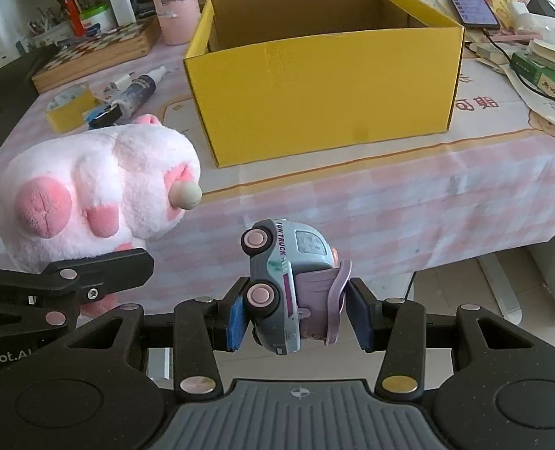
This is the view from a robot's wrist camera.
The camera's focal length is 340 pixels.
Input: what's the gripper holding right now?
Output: a small toy truck
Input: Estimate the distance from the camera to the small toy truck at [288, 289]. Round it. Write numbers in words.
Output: twelve centimetres
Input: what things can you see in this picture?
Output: there's a yellow open box, a pink and white plush toy, a toy truck, a wooden board, a pink cup and some small items on a table with a checked cloth.
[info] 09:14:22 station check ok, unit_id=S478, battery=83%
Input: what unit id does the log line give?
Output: S478
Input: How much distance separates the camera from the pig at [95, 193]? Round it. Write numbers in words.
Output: twelve centimetres
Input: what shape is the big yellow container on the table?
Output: it's a rectangular box with an open top.
